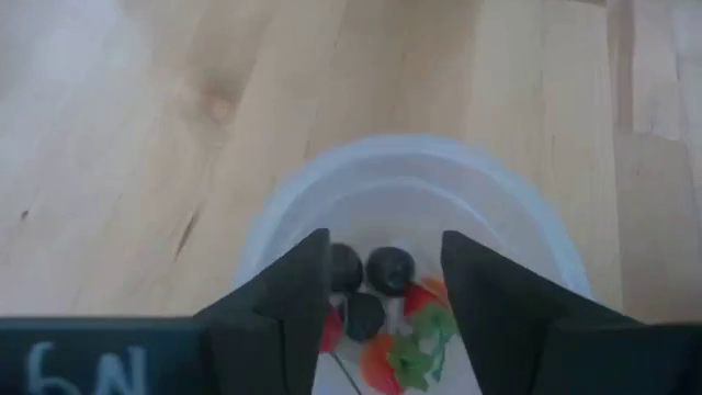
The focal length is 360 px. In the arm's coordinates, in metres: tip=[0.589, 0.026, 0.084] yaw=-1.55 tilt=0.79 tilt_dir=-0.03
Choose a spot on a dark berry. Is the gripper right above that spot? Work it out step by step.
Dark berry: at (364, 317)
Spot straight below the gripper: (367, 288)
Offset right in the picture ≈ -0.001 m
Offset up in the picture ≈ -0.013 m
Picture right, in the arm's axes = (cos(yaw), sin(yaw)) = (cos(-1.55), sin(-1.55)) = (0.021, -1.000)
Picture up, in the arm's axes = (-sin(yaw), cos(yaw)) = (1.000, 0.021)
Move = offset right × picture right + offset up × picture up = -0.001 × (0.021, -1.000) + (-0.013) × (1.000, 0.021) = (-0.013, 0.001) m
Goal = tip + move = (0.589, 0.026) + (-0.013, 0.001) = (0.576, 0.027) m
Distance to move = √((-0.013)² + 0.001²) = 0.013 m
Lined up (within 0.02 m)? 0.013 < 0.02, so yes
